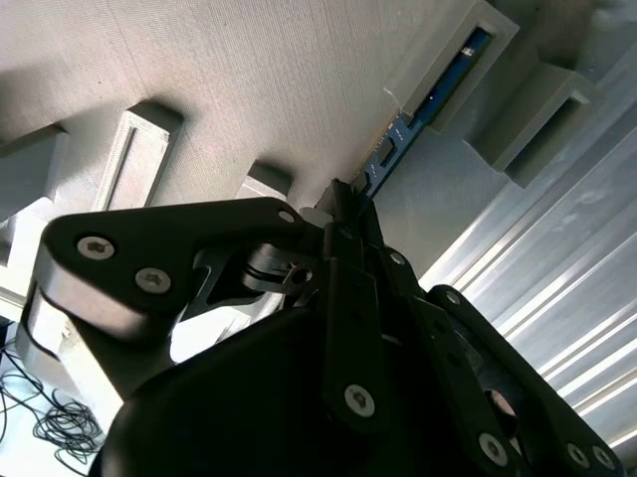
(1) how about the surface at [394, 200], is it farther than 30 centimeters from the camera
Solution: Nope.
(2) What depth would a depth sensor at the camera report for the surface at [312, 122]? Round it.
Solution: Roughly 15 centimeters.
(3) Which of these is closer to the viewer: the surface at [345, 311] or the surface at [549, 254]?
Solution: The surface at [345, 311].
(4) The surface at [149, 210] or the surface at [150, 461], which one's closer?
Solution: The surface at [150, 461].
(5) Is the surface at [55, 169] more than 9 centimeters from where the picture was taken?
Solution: Yep.
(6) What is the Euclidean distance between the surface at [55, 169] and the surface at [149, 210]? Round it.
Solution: Roughly 10 centimeters.
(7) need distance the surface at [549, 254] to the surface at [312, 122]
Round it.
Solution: Roughly 12 centimeters.
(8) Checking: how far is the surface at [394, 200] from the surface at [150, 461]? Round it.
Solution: Roughly 13 centimeters.
